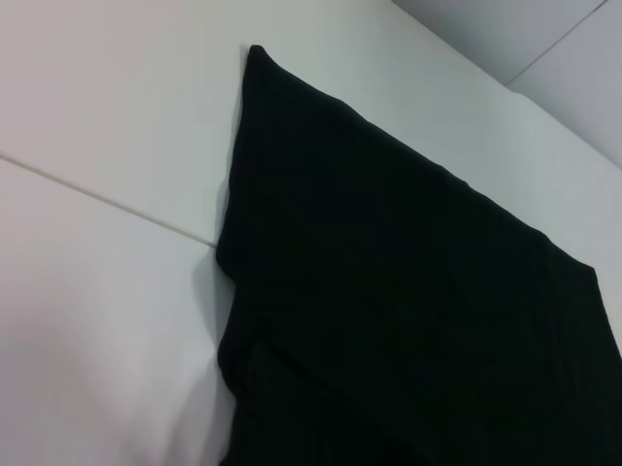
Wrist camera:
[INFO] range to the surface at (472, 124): 806 mm.
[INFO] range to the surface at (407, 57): 800 mm.
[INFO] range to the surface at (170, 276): 366 mm.
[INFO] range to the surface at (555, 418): 527 mm.
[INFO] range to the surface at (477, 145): 779 mm.
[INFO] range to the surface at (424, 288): 522 mm.
